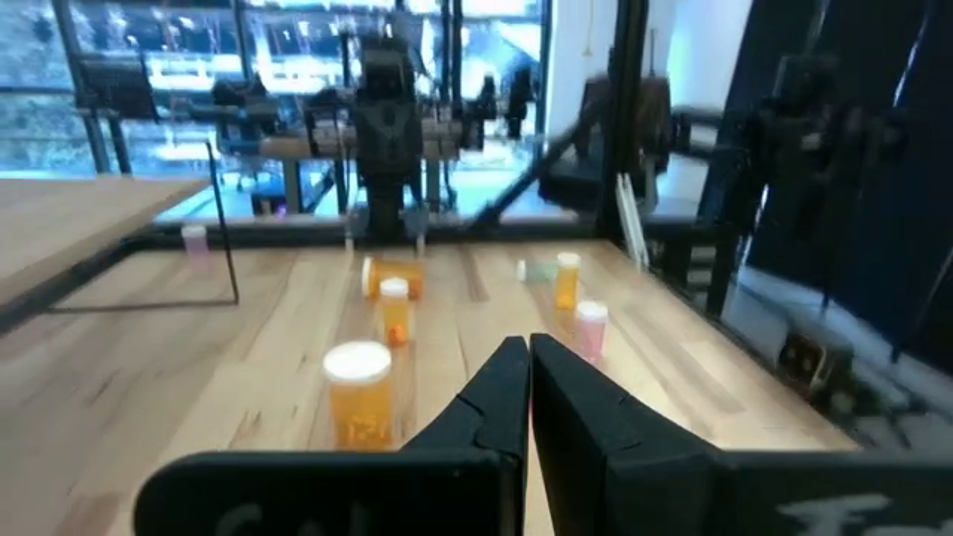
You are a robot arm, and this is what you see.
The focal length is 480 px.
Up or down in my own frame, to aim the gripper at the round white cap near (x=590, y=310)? down
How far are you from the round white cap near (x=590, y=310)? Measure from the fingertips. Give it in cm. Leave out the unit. 31.9
